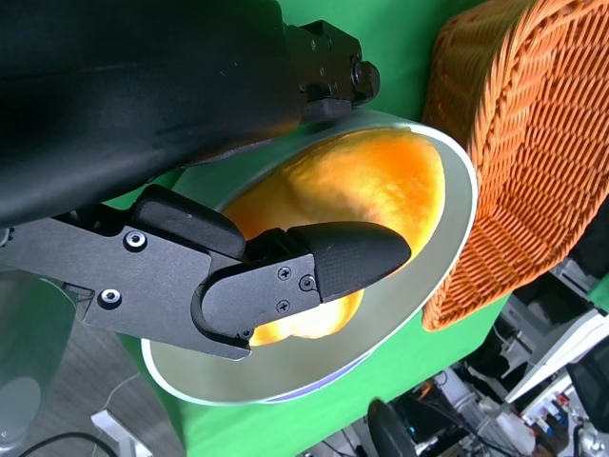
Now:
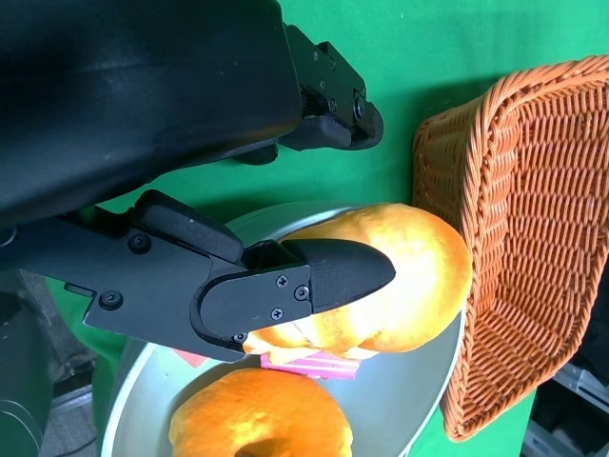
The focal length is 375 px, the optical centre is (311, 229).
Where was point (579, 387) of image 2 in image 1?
[562, 273]
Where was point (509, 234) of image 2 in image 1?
[524, 145]
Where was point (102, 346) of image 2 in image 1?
hidden
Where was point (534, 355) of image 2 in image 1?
[519, 261]
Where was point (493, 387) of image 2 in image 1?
[474, 288]
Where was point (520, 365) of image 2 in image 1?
[504, 269]
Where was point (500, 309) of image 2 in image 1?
[499, 216]
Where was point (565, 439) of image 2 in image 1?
[538, 310]
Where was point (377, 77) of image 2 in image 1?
out of view
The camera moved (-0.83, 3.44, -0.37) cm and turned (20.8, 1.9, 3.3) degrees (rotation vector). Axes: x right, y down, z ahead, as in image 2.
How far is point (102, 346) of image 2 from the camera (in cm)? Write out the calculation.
In image 1: hidden, so can't triangulate
Depth ≈ 20.8 cm
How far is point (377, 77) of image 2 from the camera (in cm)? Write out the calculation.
In image 1: out of view, so can't triangulate
Depth ≈ 25.1 cm
